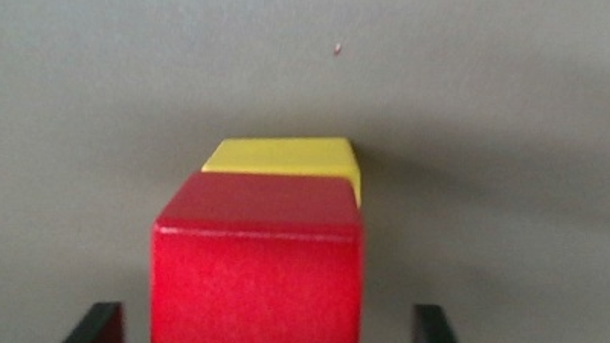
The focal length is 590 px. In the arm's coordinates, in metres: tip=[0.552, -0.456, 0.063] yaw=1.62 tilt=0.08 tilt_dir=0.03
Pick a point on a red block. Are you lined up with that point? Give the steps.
Red block: at (255, 319)
Where the gripper would land: (268, 326)
Error right in the image ≈ -0.001 m
Error up in the image ≈ 0.021 m
Image right, in the arm's axes = (cos(yaw), sin(yaw)) = (cos(1.62), sin(1.62)) = (-0.049, 0.999)
Image up, in the arm's axes = (-sin(yaw), cos(yaw)) = (-0.999, -0.049)
Move = error right · image right + error up · image up = -0.001 · (-0.049, 0.999) + 0.021 · (-0.999, -0.049) = (-0.021, -0.002) m
Goal = tip + move = (0.552, -0.456) + (-0.021, -0.002) = (0.531, -0.458) m
Distance to move = √((-0.021)² + (-0.002)²) = 0.021 m
Lined up (within 0.02 m)? 0.021 ≥ 0.02, so no
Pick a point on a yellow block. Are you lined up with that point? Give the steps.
Yellow block: at (287, 159)
Where the gripper would land: (268, 326)
Error right in the image ≈ 0.005 m
Error up in the image ≈ 0.038 m
Image right, in the arm's axes = (cos(yaw), sin(yaw)) = (cos(1.62), sin(1.62)) = (-0.049, 0.999)
Image up, in the arm's axes = (-sin(yaw), cos(yaw)) = (-0.999, -0.049)
Move = error right · image right + error up · image up = 0.005 · (-0.049, 0.999) + 0.038 · (-0.999, -0.049) = (-0.038, 0.003) m
Goal = tip + move = (0.552, -0.456) + (-0.038, 0.003) = (0.514, -0.453) m
Distance to move = √((-0.038)² + 0.003²) = 0.038 m
Lined up (within 0.02 m)? 0.038 ≥ 0.02, so no
